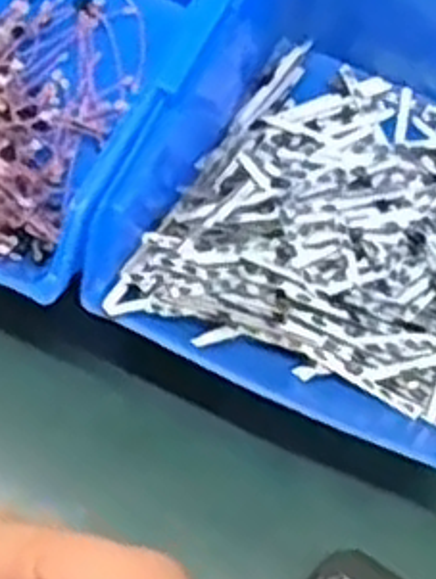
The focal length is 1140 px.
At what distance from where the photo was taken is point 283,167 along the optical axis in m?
0.37

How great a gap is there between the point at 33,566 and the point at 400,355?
5.44 inches

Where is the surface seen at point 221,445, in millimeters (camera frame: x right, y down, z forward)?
(1, 49, 352)

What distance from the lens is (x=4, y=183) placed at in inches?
13.37

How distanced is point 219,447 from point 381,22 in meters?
0.15

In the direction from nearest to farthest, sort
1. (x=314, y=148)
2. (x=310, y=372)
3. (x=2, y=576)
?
(x=2, y=576) < (x=310, y=372) < (x=314, y=148)

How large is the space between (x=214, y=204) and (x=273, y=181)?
0.072 ft

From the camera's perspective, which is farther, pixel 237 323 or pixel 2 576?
pixel 237 323

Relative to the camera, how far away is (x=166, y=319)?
323mm

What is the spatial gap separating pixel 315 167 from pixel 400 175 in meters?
0.03

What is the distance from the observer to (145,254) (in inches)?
13.03

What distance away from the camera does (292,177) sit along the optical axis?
36.6 cm

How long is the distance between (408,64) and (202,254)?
0.353 feet

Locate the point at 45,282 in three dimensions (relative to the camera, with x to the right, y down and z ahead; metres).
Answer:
(-0.047, -0.002, 0.312)

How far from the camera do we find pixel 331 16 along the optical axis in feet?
1.25

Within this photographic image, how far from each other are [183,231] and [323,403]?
6.7 centimetres

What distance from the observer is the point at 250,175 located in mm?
361

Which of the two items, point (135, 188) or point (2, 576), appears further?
point (135, 188)

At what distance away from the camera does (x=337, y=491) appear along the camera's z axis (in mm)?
350

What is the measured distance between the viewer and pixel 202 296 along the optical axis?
33.2 centimetres

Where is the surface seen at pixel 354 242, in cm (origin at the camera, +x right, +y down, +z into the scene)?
(4.2, -1.4, 35.0)

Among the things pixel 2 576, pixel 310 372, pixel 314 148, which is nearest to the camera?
pixel 2 576
